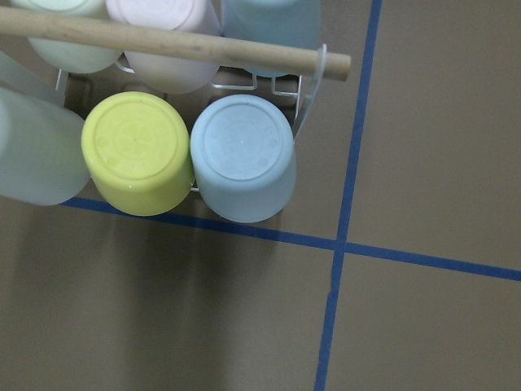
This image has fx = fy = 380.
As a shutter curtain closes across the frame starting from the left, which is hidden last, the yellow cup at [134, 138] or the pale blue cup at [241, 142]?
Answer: the pale blue cup
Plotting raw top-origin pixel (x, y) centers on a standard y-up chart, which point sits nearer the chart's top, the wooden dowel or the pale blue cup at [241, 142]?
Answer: the pale blue cup
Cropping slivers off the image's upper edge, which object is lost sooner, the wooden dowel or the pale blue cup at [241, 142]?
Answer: the wooden dowel
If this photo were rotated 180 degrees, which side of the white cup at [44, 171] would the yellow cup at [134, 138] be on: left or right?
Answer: left
